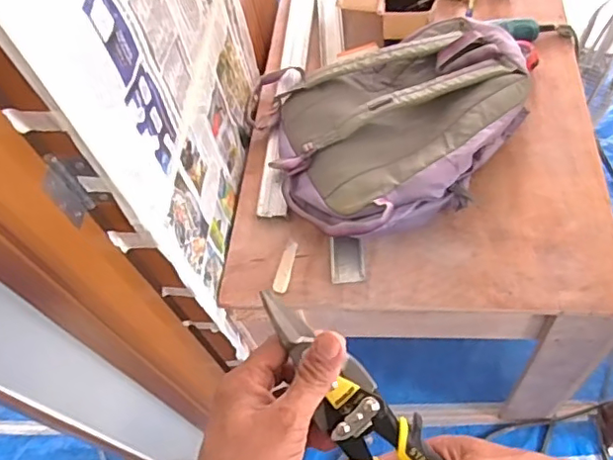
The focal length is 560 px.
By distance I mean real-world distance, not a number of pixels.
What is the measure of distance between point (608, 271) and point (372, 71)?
0.522 metres

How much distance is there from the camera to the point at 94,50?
53.3 centimetres

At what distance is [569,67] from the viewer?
99.3 cm

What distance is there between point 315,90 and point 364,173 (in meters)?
0.215

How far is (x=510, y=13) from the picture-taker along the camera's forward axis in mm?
1097

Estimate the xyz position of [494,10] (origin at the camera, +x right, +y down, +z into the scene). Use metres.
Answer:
(0.386, -0.447, 1.103)

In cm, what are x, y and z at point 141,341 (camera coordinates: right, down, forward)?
(-19.4, 13.4, 70.8)

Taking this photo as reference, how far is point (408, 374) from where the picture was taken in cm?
144.6

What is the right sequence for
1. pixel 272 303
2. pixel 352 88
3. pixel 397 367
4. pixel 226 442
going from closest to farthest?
pixel 226 442 → pixel 272 303 → pixel 352 88 → pixel 397 367

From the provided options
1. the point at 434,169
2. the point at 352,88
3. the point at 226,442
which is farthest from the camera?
the point at 352,88

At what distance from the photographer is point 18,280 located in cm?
54.4

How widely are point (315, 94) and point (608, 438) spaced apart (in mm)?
1062

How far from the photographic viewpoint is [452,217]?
88.5 cm

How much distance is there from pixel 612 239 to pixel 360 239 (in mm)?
382

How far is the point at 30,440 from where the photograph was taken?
1.511m

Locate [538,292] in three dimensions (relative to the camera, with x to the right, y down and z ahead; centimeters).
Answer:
(33.8, 9.1, 79.0)

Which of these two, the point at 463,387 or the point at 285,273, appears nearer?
the point at 285,273

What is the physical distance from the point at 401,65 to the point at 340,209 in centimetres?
32.1

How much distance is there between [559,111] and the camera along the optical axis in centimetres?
94.6

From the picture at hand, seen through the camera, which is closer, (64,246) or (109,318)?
(64,246)

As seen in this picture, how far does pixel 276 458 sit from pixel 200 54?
59.0cm

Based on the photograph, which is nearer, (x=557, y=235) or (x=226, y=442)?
(x=226, y=442)

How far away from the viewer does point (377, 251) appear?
874 mm
